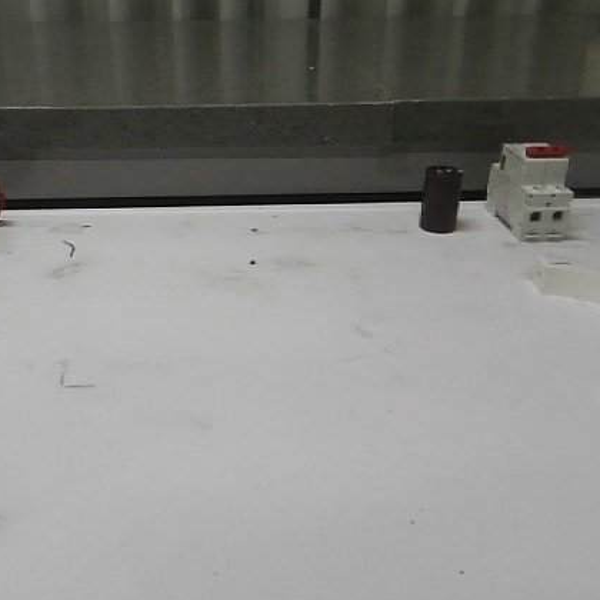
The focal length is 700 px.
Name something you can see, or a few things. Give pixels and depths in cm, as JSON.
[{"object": "dark brown cylindrical coupling", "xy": [440, 185], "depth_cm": 57.6}]
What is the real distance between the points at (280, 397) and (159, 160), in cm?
32.4
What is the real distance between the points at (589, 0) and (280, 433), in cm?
123.2
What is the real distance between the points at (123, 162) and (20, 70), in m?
0.78
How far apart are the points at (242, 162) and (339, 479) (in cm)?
37.8
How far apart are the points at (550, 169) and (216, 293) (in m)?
0.29
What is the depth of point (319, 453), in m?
0.35
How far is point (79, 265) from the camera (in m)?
0.55
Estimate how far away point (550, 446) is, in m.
0.35
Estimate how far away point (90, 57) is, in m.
1.33
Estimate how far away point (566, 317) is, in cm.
46.5
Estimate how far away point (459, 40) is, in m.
1.24
